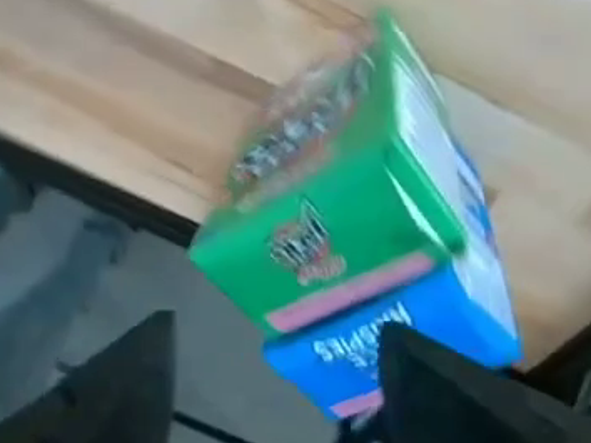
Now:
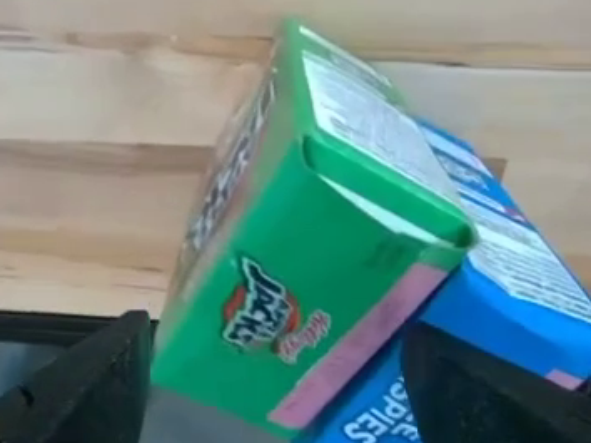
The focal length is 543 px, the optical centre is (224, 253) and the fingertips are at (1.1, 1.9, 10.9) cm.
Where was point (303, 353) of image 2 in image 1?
[314, 281]
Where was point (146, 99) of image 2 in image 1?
[240, 24]
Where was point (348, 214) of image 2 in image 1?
[393, 202]
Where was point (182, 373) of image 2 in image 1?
[219, 264]
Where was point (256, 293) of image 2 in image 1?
[303, 228]
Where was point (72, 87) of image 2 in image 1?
out of view
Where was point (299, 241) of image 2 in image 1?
[349, 203]
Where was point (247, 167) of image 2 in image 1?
[325, 134]
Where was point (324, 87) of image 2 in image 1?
[408, 101]
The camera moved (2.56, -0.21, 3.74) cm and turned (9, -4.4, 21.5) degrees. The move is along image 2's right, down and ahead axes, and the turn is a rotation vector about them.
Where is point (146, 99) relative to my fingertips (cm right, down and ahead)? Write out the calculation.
In image 1: (240, 24)
Lens distortion: small
Corrected for the turn = (240, 24) rotated by (-9, 4.4, -21.5) degrees = (214, 119)
Parallax in x = 214 - 146 = 68 px
Pixels from centre = 214 - 224 = -10 px
Depth = (focal length · move right - pixels from centre · move ahead) / parallax = (543 · 2.56 - (-10) · 3.74) / 68 = (1390.08 - (-37.4)) / 68 = 1427.48 / 68 = 21.0 cm
Right of the camera = (x - centre x) · depth / focal length = (146 - 224) · 21.0 / 543 = -3.0 cm
Down from the camera = (y - centre y) · depth / focal length = (99 - 253) · 21.0 / 543 = -6.0 cm
From the fingertips = (right, down, depth) - fingertips = (-3.0, -6.0, 21.0) - (1.1, 1.9, 10.9) = (-4.1, -7.9, 10.1) cm
Is that point where the fingertips would close? no
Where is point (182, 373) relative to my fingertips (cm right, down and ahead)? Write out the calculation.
In image 1: (219, 264)
Lens distortion: small
Corrected for the turn = (219, 264) rotated by (-9, 4.4, -21.5) degrees = (281, 342)
Parallax in x = 281 - 182 = 99 px
Pixels from centre = 281 - 224 = 57 px
Depth = (focal length · move right - pixels from centre · move ahead) / parallax = (543 · 2.56 - 57 · 3.74) / 99 = (1390.08 - 213.18) / 99 = 1176.9 / 99 = 11.9 cm
Right of the camera = (x - centre x) · depth / focal length = (182 - 224) · 11.9 / 543 = -0.9 cm
Down from the camera = (y - centre y) · depth / focal length = (373 - 253) · 11.9 / 543 = 2.6 cm
From the fingertips = (right, down, depth) - fingertips = (-0.9, 2.6, 11.9) - (1.1, 1.9, 10.9) = (-2.0, 0.7, 1.0) cm
Is that point where the fingertips would close? maybe
